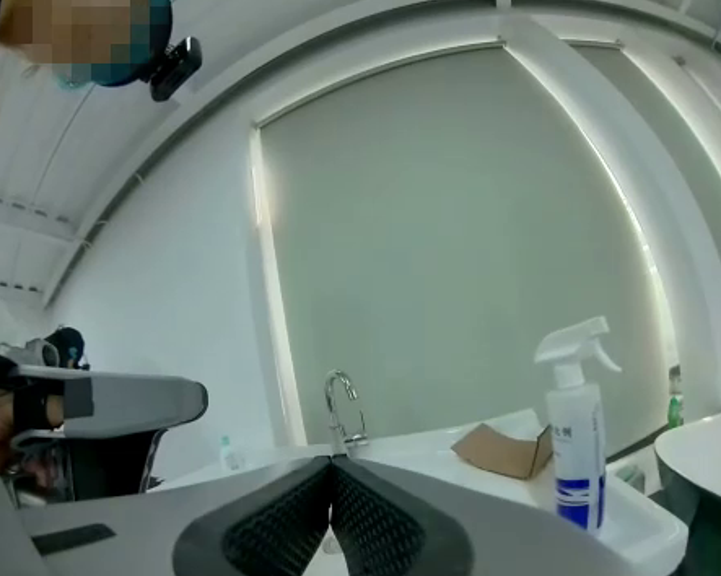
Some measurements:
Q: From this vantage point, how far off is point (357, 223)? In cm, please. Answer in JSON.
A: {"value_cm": 98.8}
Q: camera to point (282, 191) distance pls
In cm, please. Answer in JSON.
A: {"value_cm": 114.3}
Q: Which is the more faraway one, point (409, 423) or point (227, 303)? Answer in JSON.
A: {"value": "point (227, 303)"}
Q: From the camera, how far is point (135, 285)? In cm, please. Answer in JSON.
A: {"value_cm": 109.8}
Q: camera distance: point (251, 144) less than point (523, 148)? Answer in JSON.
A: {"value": false}
